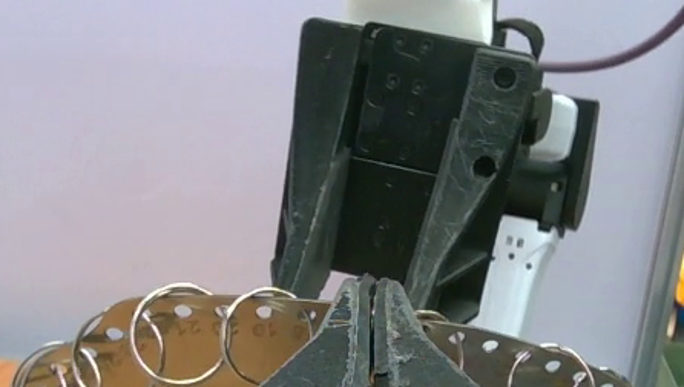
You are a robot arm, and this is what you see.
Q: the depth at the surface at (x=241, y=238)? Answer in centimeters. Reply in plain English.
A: 92.1 cm from the camera.
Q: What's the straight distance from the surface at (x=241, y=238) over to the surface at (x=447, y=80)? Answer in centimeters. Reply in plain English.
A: approx 71.1 cm
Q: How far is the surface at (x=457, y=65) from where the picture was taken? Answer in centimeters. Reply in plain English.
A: Approximately 23.8 cm.
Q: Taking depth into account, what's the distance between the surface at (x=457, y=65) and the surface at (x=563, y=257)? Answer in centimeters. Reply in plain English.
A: 68.7 cm
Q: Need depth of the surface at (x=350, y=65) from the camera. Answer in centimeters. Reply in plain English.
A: I'd estimate 23.8 cm.
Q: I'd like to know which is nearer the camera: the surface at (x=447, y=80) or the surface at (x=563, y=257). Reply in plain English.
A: The surface at (x=447, y=80) is in front.
